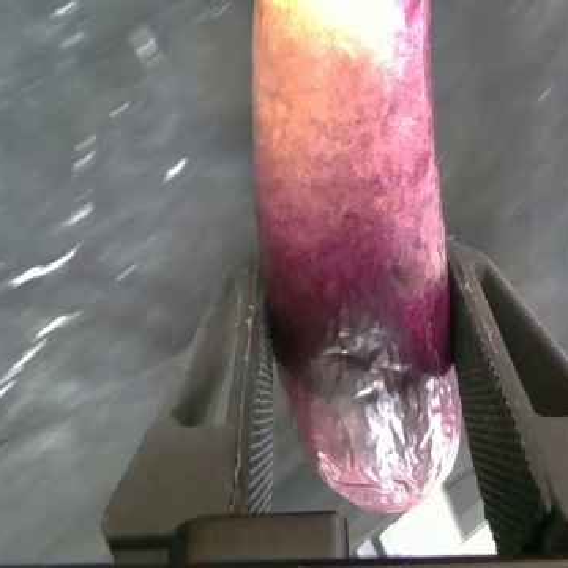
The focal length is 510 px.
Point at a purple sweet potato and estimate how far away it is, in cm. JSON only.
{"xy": [352, 237], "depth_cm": 8.6}
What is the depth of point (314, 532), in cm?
6.0
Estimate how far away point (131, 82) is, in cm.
16.0
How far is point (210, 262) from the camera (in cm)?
20.2
